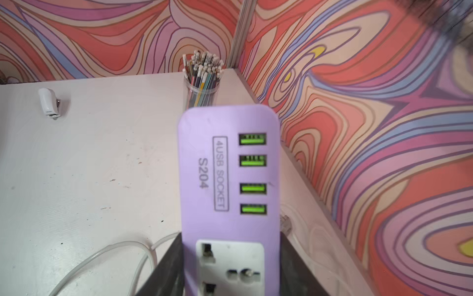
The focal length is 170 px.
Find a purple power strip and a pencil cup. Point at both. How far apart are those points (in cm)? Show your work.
Purple power strip: at (212, 173), depth ≈ 8.6 cm
Pencil cup: at (197, 98), depth ≈ 38.3 cm
Offset across the image ≈ 13.5 cm
Depth offset = 38.3 - 8.6 = 29.7 cm
Straight-line distance = √(offset across the image² + depth offset²) = √(13.5² + 29.7²) = 32.6 cm
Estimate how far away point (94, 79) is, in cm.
48.4
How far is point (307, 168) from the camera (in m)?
0.525
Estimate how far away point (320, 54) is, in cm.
41.8
